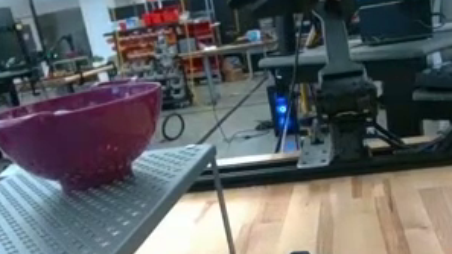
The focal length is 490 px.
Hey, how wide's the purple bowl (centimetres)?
12.2
